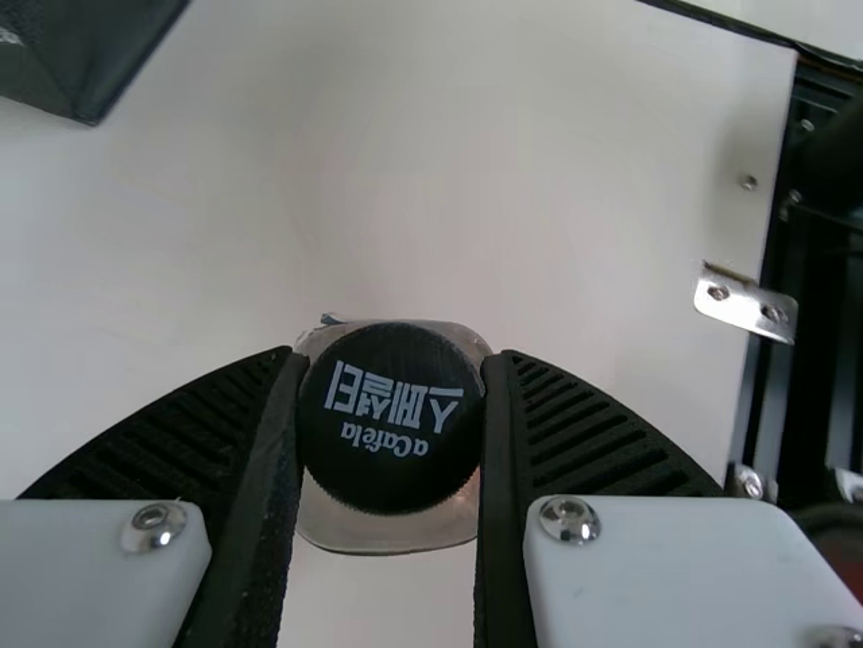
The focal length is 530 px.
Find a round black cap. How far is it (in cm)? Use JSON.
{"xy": [391, 397], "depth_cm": 10.7}
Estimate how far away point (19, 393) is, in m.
0.30
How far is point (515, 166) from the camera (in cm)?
37.7
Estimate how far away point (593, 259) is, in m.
0.36
